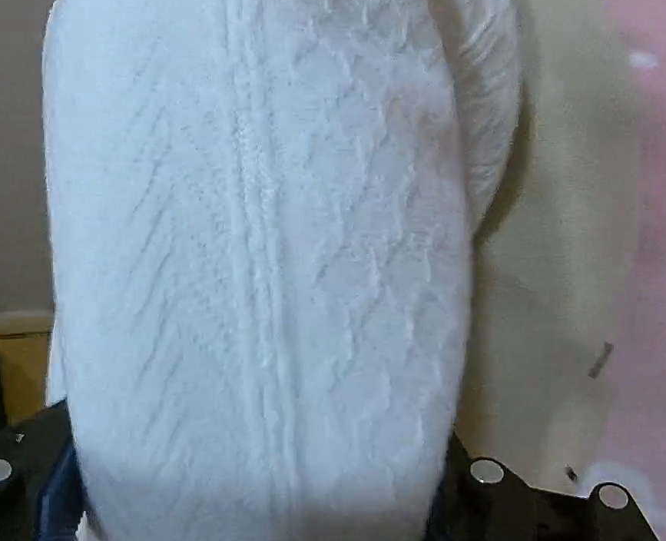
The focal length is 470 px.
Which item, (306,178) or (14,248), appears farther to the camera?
(14,248)

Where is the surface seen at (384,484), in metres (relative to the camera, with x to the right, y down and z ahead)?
(0.011, 0.038, 0.079)

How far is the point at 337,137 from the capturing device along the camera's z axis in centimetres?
7.2

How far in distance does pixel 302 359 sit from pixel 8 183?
1330mm

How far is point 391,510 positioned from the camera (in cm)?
8.0

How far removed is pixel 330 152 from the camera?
0.07 meters

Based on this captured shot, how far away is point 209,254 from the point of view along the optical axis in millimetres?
70

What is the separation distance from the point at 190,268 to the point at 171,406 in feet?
0.07

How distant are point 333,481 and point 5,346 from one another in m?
1.92

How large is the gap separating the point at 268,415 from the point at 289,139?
4.3 centimetres

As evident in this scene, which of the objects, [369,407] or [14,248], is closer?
[369,407]

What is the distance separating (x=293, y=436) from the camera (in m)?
0.07

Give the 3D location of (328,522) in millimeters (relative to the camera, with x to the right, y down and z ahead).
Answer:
(1, 45, 76)

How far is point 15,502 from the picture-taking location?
0.209 feet

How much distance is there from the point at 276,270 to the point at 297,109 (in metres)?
0.03

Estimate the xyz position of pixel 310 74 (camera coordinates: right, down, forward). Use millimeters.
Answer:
(-3, -31, 71)

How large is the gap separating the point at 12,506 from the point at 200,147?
0.07 metres

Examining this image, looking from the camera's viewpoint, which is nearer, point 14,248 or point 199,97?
point 199,97

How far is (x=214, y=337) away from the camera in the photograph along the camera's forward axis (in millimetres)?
71

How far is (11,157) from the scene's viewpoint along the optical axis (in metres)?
0.99

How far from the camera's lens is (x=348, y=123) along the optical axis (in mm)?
73
